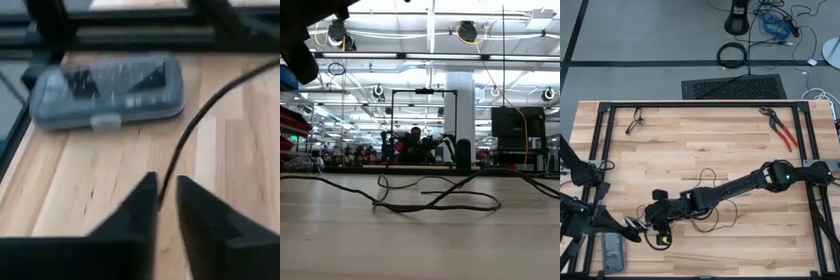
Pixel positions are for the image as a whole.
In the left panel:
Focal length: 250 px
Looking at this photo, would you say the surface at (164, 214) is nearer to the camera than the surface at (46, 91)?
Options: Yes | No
Yes
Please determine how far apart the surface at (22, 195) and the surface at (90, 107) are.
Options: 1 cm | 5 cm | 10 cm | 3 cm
10 cm
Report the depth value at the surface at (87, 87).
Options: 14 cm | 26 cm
26 cm
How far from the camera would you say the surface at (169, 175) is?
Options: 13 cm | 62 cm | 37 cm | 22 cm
22 cm
